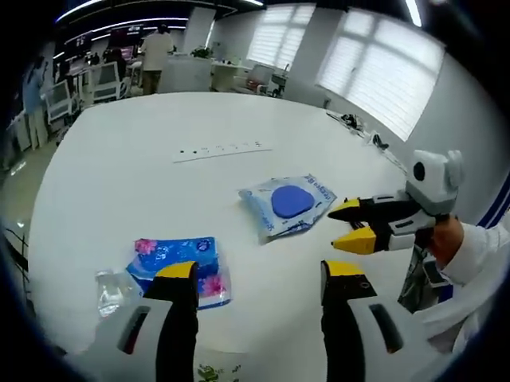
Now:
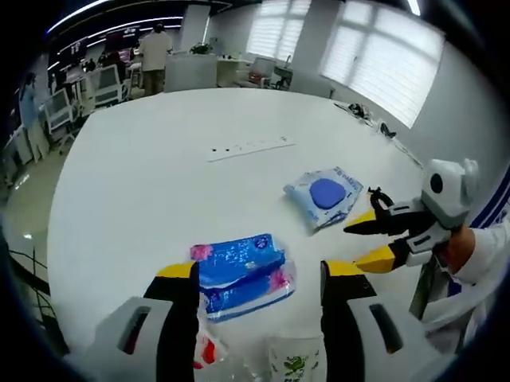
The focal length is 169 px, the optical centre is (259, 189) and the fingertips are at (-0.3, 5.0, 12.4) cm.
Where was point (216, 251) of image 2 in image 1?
[159, 248]
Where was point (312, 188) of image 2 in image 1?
[275, 194]
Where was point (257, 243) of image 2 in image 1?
[199, 245]
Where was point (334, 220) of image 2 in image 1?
[293, 230]
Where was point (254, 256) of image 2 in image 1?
[193, 258]
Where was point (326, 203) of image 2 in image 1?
[287, 211]
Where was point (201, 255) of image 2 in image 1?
[145, 248]
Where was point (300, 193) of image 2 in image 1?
[258, 199]
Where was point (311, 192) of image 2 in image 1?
[273, 199]
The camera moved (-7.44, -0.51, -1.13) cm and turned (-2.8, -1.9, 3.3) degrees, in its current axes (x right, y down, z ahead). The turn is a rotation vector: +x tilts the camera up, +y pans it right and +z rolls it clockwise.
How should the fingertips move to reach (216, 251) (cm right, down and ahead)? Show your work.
Same point in image 1: (159, 248)
Lens distortion: too large to triangulate
Depth by eye: about 22.6 cm
Right of the camera: about -6.3 cm
Down from the camera: about 9.0 cm
Offset = (right, down, depth) - fingertips = (-6.3, 9.0, 22.6) - (-0.3, 5.0, 12.4) = (-6.0, 4.0, 10.2) cm
Between the fingers? no
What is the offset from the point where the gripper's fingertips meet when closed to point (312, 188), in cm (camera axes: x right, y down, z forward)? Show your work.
Same point in image 1: (275, 194)
Lens distortion: too large to triangulate
Depth by eye: about 35.7 cm
Right of the camera: about 11.6 cm
Down from the camera: about -0.3 cm
Offset = (right, down, depth) - fingertips = (11.6, -0.3, 35.7) - (-0.3, 5.0, 12.4) = (11.9, -5.3, 23.3) cm
Between the fingers? no
